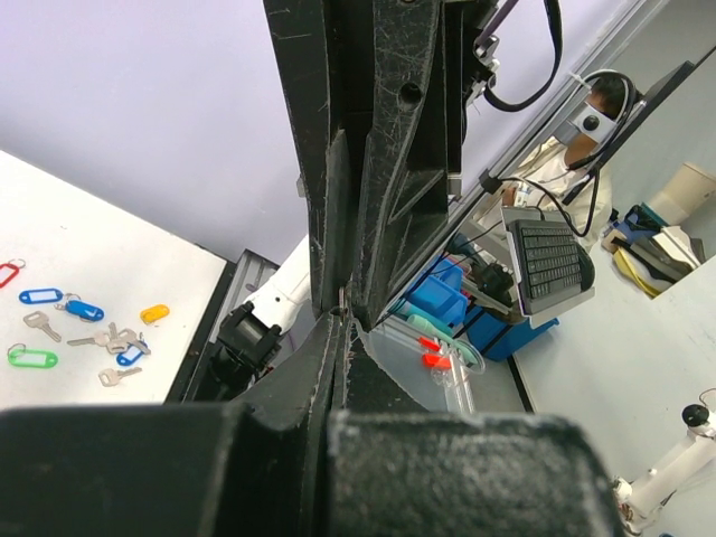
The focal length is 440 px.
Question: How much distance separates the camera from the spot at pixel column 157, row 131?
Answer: 74.7cm

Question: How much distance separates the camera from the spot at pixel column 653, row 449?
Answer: 192.0cm

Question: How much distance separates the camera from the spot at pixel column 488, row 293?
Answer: 148.8cm

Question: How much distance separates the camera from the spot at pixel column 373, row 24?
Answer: 15.8cm

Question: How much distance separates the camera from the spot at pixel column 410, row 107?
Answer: 15.0cm

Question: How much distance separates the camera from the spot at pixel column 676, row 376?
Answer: 197.6cm

